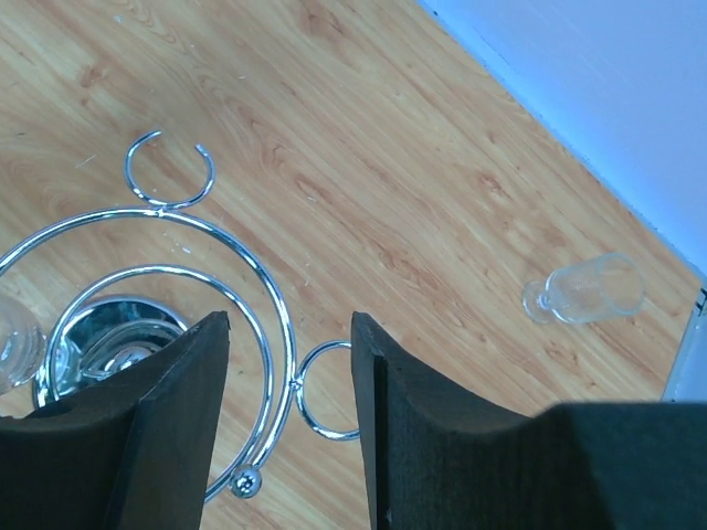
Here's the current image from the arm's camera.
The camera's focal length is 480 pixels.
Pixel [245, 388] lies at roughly 45 centimeters from the camera.
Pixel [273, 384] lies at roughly 46 centimeters from the camera.
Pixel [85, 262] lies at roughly 42 centimeters from the camera.
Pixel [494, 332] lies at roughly 59 centimeters from the camera.
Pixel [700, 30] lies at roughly 57 centimeters from the camera.
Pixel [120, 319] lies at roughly 41 centimeters from the camera.
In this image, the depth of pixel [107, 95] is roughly 47 centimeters.
